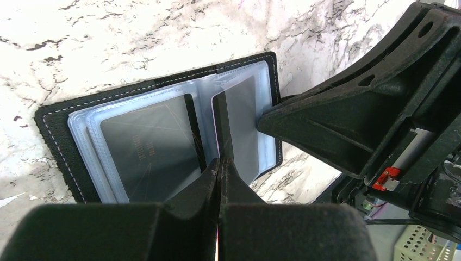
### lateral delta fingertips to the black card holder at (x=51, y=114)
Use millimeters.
Left 75 mm.

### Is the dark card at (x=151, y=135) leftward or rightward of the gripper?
Left.

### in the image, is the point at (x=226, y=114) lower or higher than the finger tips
Higher.

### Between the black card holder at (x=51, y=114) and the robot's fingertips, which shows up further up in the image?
The black card holder at (x=51, y=114).

